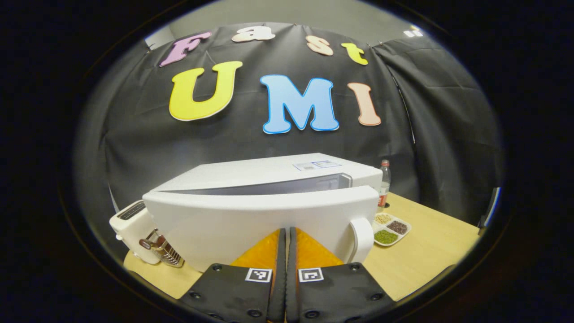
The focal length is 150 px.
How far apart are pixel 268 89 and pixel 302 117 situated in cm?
20.5

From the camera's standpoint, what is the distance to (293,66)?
54.8cm

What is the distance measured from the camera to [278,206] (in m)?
0.141

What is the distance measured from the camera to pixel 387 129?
2.283 ft

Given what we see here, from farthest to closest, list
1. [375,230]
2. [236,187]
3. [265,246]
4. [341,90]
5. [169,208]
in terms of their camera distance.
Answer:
1. [341,90]
2. [375,230]
3. [236,187]
4. [169,208]
5. [265,246]

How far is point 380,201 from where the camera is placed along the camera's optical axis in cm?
45.8

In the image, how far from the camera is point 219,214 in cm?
13.6

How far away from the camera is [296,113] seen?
0.580 m

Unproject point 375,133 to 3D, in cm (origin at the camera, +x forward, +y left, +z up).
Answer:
(67.6, -48.9, 19.5)

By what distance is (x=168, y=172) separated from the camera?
0.453 metres

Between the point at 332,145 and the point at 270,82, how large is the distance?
426 mm

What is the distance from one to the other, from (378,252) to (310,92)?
2.455ft

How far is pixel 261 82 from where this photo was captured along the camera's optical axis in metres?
0.523

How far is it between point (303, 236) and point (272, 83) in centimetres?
63.8

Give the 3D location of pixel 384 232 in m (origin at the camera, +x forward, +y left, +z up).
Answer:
(0.337, -0.318, -0.253)

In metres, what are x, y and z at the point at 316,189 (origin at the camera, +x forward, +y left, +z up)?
(0.225, -0.048, -0.046)

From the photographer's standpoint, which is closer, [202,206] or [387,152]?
[202,206]

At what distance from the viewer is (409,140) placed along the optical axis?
73.3 centimetres

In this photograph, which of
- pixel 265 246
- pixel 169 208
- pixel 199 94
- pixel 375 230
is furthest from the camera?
pixel 199 94

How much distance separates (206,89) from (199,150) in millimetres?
302

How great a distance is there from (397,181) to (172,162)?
47.97 inches

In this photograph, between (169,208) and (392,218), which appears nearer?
(169,208)

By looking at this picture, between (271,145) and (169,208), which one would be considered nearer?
(169,208)
